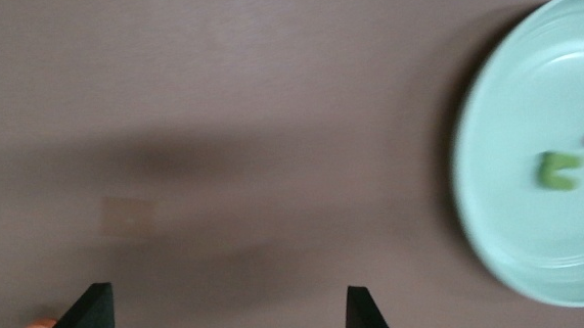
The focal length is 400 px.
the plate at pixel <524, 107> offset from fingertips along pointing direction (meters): 0.091
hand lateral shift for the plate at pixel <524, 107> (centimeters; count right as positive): +17.8
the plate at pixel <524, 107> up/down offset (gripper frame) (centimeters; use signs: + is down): -7.6
